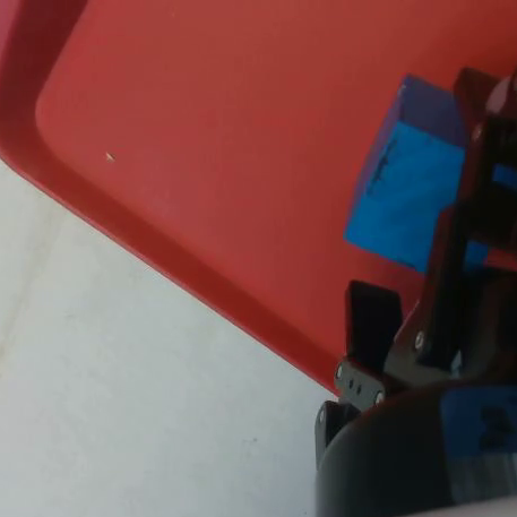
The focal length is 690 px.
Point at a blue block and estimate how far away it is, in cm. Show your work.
Position in the image: (403, 192)
Opposite edges: (379, 254), (447, 92)
Size in pixels = √((447 − 379)² + (254 − 92)²) = 176 px
True size ≈ 6.4 cm
Depth = focal length × true size ÷ size in pixels = 690 × 6.4 ÷ 176 = 25.1 cm
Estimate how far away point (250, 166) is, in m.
0.291
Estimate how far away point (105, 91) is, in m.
0.283
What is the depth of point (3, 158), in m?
0.292
